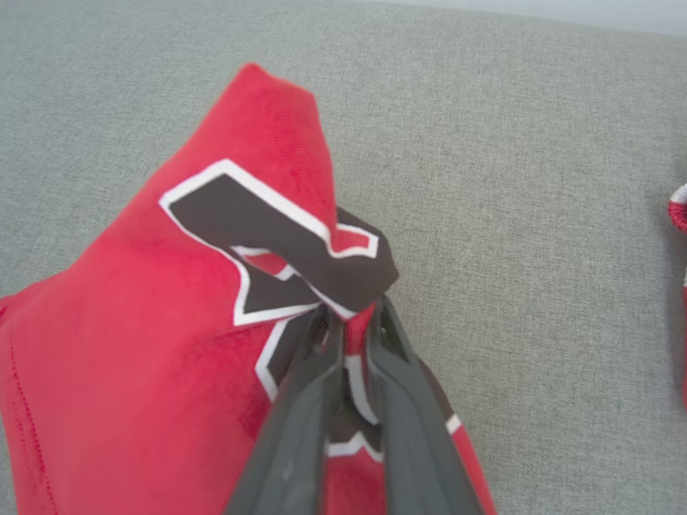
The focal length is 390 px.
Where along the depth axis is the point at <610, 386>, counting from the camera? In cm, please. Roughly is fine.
17 cm
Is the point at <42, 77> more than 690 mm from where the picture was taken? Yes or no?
no
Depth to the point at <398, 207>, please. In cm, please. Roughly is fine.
21 cm
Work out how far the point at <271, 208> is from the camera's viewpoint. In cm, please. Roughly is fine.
8 cm
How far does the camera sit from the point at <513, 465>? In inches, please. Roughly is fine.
6 in
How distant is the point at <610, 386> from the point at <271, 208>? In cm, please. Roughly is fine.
18 cm
